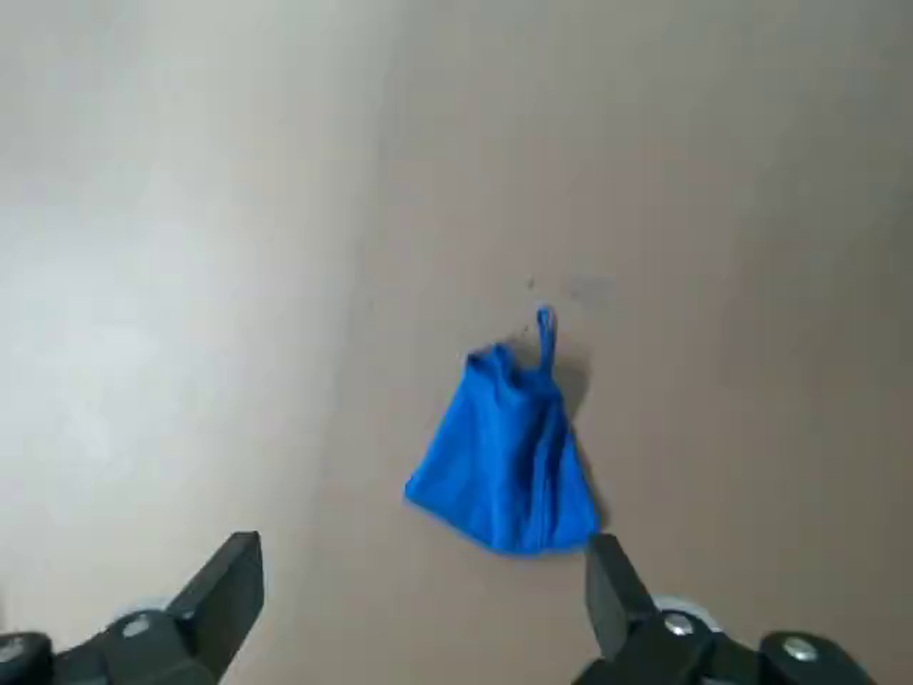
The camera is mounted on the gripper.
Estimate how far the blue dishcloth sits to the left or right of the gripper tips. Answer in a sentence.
The TCP must translate sideways to align with the blue dishcloth, by 0.039 meters to the right.

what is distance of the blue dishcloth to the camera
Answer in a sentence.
Along the camera's viewing axis, the blue dishcloth is 0.422 meters out.

